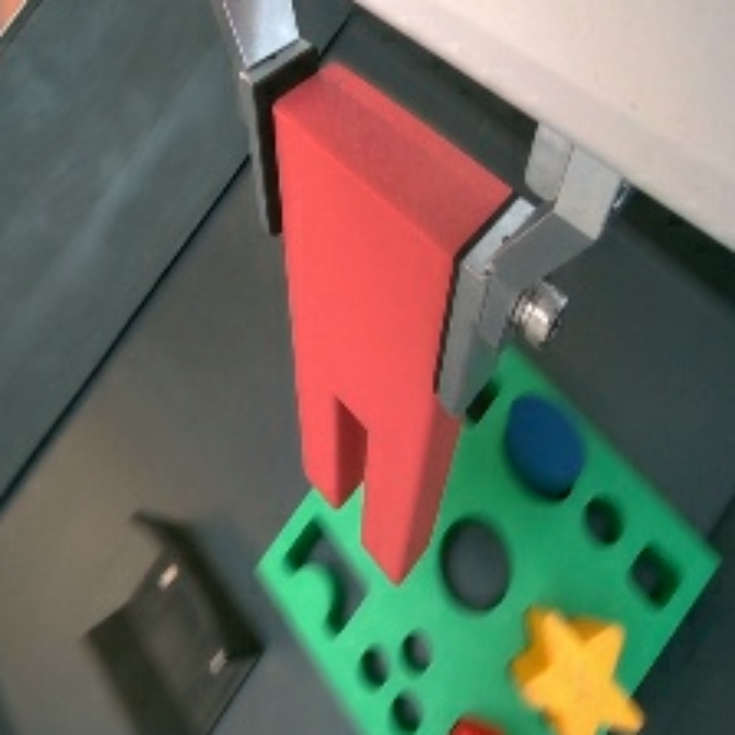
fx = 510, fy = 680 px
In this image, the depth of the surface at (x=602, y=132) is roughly 7.2 centimetres.
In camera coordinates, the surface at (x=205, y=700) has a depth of 42.4 centimetres.
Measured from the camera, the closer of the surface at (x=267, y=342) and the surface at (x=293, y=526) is the surface at (x=293, y=526).
